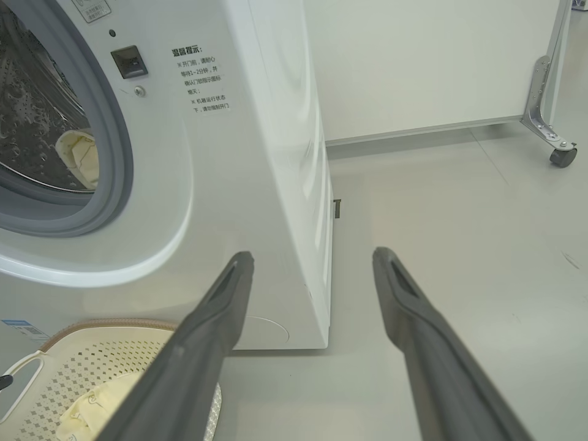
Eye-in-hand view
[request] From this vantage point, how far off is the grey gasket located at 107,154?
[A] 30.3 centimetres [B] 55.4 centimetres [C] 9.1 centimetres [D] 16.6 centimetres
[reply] A
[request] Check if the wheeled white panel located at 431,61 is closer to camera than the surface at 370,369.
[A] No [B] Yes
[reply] A
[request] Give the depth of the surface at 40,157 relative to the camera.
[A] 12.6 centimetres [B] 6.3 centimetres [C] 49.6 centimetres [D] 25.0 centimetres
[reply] C
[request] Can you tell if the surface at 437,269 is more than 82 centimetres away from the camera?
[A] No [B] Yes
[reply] A
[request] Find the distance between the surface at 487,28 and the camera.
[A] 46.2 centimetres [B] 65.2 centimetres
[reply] B
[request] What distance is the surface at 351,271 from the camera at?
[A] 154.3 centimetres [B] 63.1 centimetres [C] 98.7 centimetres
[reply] B
